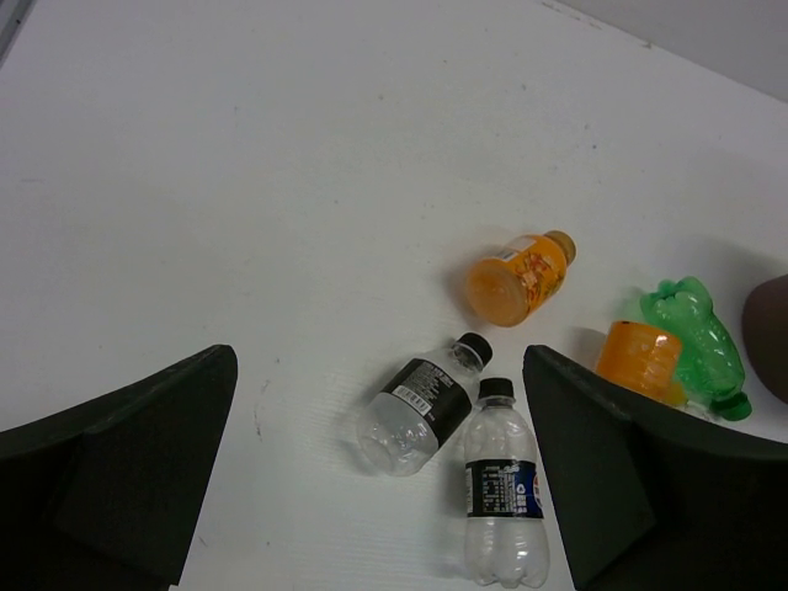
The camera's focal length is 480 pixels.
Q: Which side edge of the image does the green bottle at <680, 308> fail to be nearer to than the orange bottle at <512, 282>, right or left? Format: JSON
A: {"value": "left"}
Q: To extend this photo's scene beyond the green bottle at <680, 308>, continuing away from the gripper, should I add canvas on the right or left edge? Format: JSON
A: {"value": "right"}
